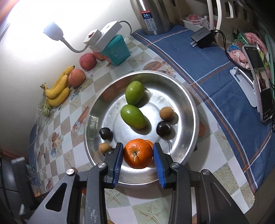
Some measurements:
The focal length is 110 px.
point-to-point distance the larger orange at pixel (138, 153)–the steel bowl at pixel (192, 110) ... 11cm
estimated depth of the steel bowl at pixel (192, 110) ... 15cm
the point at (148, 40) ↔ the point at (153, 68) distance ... 18cm
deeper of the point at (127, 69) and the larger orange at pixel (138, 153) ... the point at (127, 69)
